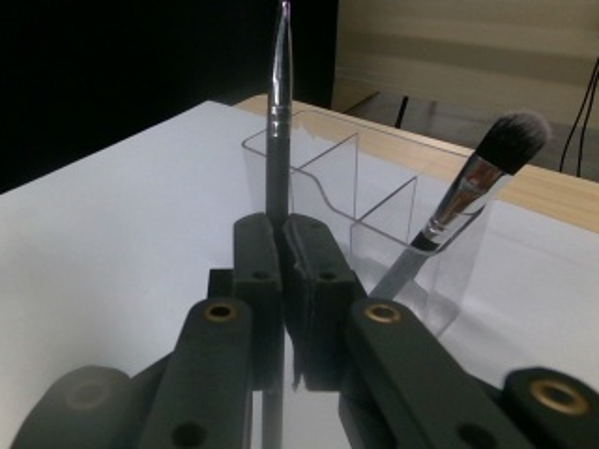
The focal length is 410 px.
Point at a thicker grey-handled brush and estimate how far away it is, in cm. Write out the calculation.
Position in the image: (517, 135)
Edge pixels: (373, 289), (537, 115)
Span in pixels = √((537 - 373)² + (289 - 115)²) = 239 px
Physical span ≈ 10.3 cm
Distance = focal length · physical span / span in pixels = 410 · 10.3 / 239 = 17.7 cm
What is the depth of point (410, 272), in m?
0.18
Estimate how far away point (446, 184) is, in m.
0.21
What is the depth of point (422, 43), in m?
1.37
